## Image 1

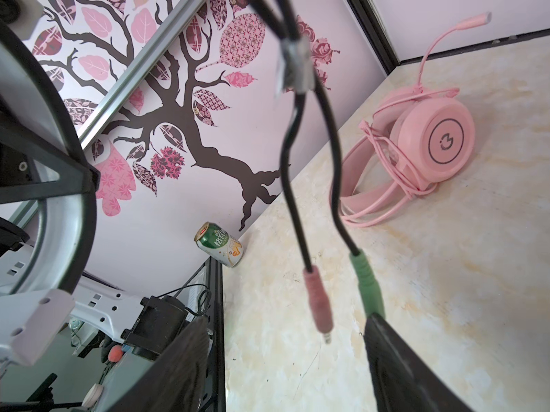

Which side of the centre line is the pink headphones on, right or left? Right.
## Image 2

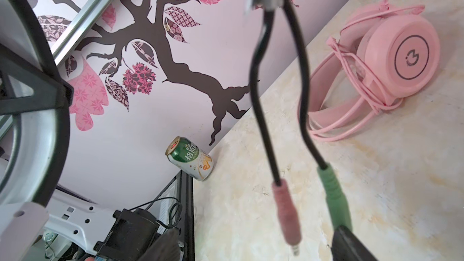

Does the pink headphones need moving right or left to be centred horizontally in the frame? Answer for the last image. Left.
